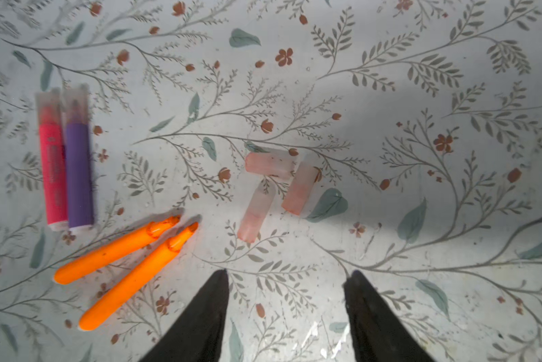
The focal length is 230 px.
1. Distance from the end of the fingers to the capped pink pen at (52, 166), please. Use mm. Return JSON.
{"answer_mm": 254}
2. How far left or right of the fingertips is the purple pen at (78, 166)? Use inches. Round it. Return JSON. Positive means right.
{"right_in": -8}
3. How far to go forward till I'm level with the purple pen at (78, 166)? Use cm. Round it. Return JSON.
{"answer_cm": 13}
